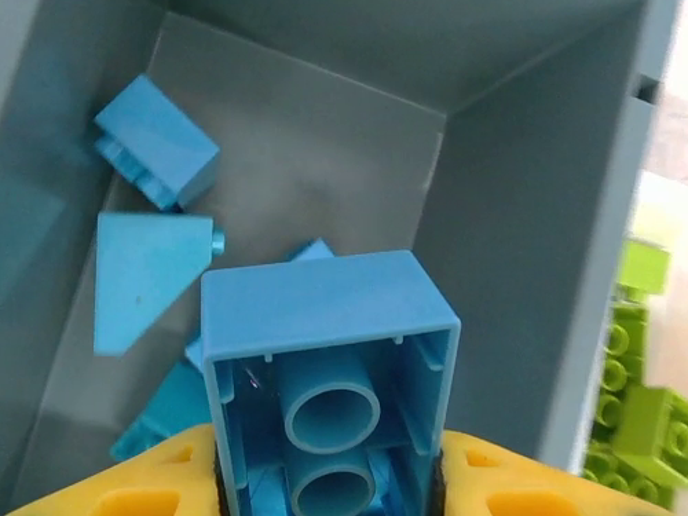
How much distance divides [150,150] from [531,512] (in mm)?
131

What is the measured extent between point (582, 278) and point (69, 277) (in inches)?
6.43

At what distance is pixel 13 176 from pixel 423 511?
10.4 cm

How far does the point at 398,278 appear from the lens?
2.86 inches

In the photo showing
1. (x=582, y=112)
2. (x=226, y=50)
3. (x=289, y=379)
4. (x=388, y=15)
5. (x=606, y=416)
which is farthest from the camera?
(x=606, y=416)

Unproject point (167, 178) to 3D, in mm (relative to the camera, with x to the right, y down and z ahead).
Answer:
(-51, -23, 154)

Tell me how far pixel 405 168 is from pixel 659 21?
0.117 meters

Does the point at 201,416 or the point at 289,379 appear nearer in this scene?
the point at 289,379

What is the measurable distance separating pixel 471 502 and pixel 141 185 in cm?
12.9

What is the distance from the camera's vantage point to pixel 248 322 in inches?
2.58

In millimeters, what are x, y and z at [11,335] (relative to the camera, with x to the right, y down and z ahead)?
(-89, 21, 141)

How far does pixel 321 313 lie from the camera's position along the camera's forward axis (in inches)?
2.62

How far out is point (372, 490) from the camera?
80 mm

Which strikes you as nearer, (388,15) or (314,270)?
(314,270)

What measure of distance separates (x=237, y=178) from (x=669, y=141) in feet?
0.731

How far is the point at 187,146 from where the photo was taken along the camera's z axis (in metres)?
0.156

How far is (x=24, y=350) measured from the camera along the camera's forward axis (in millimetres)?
156

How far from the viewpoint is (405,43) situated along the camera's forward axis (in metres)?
0.194

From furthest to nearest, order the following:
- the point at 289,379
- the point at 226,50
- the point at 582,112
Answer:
the point at 226,50 → the point at 582,112 → the point at 289,379

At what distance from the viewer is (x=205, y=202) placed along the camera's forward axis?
218mm

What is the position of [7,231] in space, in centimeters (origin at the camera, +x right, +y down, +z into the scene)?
(-7.6, -0.6, 11.8)

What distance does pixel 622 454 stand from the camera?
0.753ft

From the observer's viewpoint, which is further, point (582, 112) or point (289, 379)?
point (582, 112)
